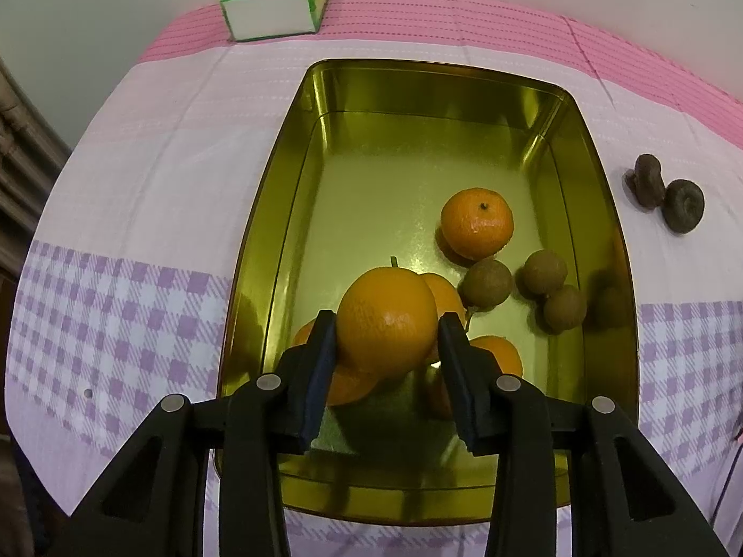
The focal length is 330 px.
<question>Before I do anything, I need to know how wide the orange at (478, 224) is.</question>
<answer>roughly 0.037 meters</answer>
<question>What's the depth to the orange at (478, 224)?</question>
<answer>About 0.157 meters.</answer>
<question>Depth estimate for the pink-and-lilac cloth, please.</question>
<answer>It's about 0.164 meters away.</answer>
